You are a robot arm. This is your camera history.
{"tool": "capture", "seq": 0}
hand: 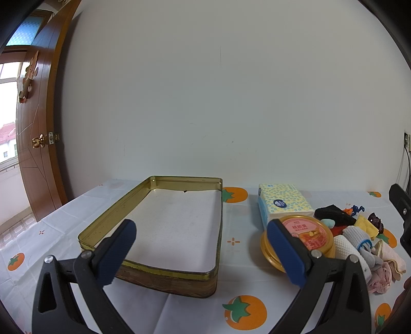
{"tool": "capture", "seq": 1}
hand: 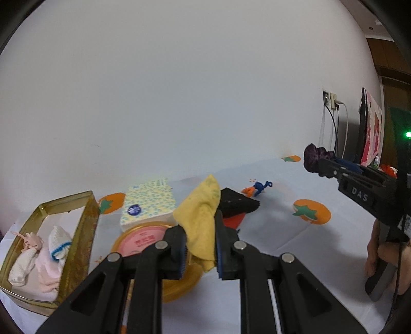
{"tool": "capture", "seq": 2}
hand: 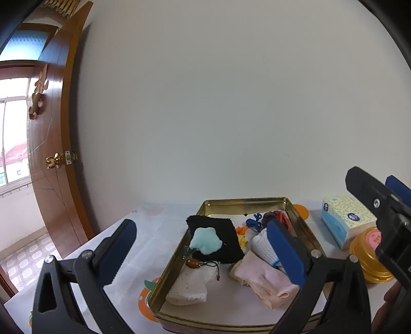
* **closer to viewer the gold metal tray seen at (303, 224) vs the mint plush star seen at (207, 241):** The mint plush star
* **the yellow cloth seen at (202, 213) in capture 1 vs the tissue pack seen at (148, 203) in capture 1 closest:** The yellow cloth
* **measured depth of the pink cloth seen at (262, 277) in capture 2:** 6 inches
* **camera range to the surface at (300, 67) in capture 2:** 11 inches
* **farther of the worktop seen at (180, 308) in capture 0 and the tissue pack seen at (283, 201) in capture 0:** The tissue pack
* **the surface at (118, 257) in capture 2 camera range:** 3 inches
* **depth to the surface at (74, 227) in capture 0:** 9 inches
